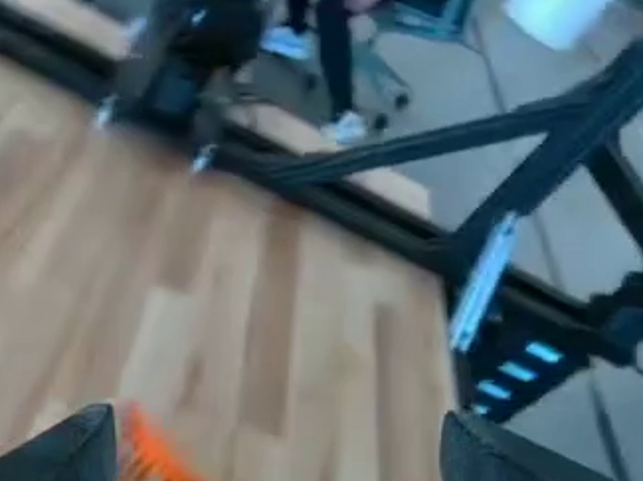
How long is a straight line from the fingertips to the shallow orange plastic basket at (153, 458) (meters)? Estimated at 0.280 meters.
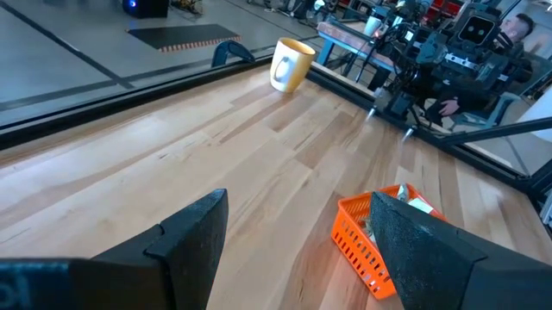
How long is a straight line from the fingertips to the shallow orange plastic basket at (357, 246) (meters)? Estimated at 0.230 meters.
